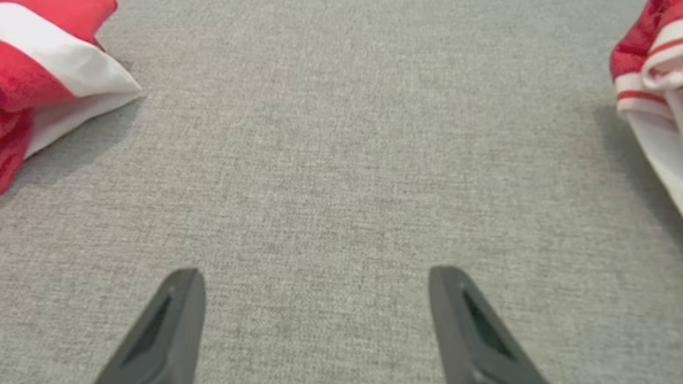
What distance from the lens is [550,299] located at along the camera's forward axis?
0.507ft

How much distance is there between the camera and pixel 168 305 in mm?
91

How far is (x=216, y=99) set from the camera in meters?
0.229

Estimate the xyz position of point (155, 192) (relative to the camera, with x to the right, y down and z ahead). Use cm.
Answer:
(-6.2, 0.0, 18.8)

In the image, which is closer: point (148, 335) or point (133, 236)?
point (148, 335)

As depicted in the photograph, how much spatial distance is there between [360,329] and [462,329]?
2.65 inches

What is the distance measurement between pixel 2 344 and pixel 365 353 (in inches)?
3.87

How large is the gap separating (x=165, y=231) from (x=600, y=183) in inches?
5.58

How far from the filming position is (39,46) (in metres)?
0.175

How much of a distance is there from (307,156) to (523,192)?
0.241 ft

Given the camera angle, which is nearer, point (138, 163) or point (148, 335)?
point (148, 335)

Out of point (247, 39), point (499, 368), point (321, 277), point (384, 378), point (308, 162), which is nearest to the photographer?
point (499, 368)

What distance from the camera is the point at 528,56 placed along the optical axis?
9.93 inches

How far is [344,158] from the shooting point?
20.0 centimetres

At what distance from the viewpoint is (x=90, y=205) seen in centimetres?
18.4

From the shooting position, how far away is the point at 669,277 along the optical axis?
160 millimetres

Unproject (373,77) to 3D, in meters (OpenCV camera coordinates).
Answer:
(0.013, -0.047, 0.240)

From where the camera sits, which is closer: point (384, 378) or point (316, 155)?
point (384, 378)

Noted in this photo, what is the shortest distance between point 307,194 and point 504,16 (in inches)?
6.35

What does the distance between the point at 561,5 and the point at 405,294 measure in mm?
211

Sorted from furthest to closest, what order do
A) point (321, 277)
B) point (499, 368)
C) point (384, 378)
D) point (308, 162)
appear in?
point (308, 162) > point (321, 277) > point (384, 378) > point (499, 368)

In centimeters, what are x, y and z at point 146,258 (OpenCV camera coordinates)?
(-5.8, 2.0, 16.7)

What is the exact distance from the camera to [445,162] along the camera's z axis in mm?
197
